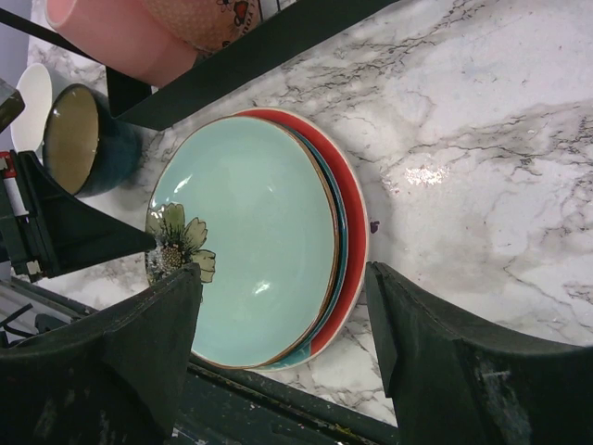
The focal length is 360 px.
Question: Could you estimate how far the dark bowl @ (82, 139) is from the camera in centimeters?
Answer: 37.9cm.

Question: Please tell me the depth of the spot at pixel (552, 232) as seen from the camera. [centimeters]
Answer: 21.0cm.

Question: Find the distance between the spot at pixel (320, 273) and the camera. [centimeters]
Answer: 24.9cm.

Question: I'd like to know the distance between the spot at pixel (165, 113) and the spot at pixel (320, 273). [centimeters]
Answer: 22.1cm.

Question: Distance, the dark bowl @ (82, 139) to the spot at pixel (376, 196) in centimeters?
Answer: 31.4cm.

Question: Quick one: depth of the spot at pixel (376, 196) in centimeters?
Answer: 26.9cm.

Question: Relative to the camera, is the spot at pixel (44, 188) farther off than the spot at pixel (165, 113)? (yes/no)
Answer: No.

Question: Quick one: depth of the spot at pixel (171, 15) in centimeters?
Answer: 26.7cm.

